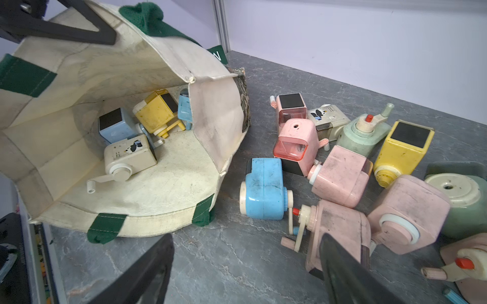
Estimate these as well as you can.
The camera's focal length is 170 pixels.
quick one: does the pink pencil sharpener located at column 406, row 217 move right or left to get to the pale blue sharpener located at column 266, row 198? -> Left
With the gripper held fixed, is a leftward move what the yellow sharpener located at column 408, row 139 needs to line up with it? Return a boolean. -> True
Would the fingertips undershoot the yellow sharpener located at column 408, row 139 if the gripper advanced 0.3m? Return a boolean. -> False
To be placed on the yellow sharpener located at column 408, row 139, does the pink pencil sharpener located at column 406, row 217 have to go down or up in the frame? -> Up
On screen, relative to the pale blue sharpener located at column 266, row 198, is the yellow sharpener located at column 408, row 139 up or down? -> Up
